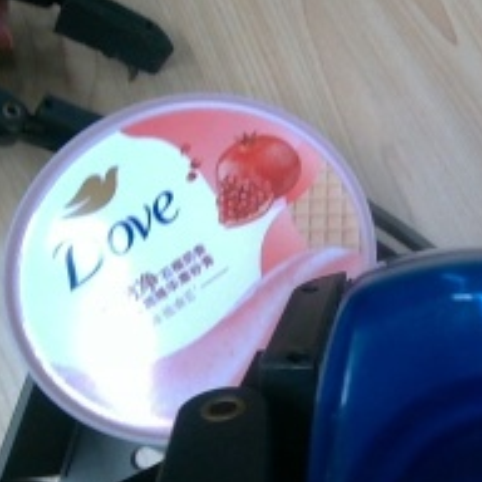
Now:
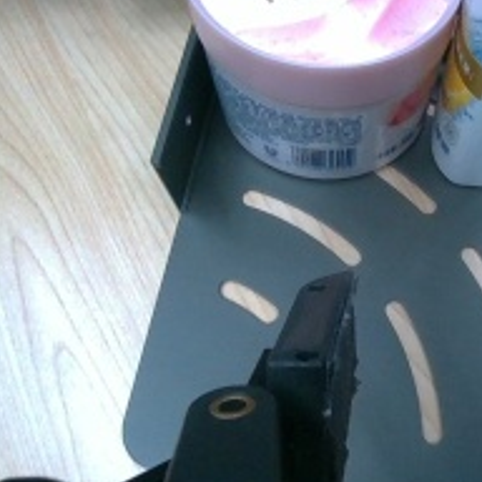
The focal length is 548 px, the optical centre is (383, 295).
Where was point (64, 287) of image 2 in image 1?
out of view
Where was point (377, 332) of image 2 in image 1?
out of view
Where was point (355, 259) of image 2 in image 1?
out of view
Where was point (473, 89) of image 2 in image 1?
hidden
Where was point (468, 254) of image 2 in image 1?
out of view
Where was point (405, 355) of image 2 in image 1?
out of view
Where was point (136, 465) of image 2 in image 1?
out of view
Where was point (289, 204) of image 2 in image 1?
hidden
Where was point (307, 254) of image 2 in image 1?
out of view
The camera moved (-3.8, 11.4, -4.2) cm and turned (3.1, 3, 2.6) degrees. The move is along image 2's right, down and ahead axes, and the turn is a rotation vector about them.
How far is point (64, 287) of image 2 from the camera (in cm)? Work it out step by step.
In image 1: out of view, so can't triangulate
Estimated depth: about 20.9 cm
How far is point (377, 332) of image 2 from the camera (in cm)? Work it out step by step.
In image 1: out of view, so can't triangulate
Estimated depth: about 21.5 cm
